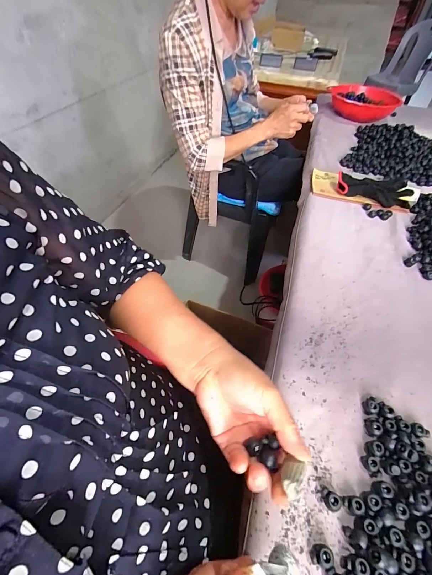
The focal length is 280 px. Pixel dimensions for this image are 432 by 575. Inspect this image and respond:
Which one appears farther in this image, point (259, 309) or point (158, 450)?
point (259, 309)

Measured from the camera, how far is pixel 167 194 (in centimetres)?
166.5

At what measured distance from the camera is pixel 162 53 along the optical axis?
67.3cm

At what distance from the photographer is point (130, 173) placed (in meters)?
1.399

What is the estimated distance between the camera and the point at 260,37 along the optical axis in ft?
6.928

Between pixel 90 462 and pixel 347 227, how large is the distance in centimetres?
57.4

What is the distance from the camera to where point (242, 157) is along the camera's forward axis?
2.786ft

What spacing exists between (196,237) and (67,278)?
1.053 m

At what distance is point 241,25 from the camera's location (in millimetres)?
742

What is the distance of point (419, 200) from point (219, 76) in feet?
1.982

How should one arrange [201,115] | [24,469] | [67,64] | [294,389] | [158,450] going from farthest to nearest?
[67,64]
[201,115]
[294,389]
[158,450]
[24,469]

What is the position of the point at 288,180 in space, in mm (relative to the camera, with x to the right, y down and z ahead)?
(222, -329, 844)

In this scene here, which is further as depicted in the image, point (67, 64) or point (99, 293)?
point (67, 64)

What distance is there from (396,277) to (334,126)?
2.587ft

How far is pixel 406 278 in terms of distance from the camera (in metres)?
0.483

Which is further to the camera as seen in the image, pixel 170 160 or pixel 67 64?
pixel 170 160

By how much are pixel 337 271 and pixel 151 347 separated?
345 millimetres

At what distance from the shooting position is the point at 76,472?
161mm

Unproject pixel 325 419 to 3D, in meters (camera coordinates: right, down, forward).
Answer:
(0.129, 0.156, 0.325)

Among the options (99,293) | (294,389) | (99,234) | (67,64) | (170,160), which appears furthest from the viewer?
(170,160)

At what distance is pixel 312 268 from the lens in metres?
0.478

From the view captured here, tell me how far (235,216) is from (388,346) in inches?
29.04

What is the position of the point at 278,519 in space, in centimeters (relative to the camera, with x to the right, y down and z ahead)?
(5.9, 22.3, 26.3)
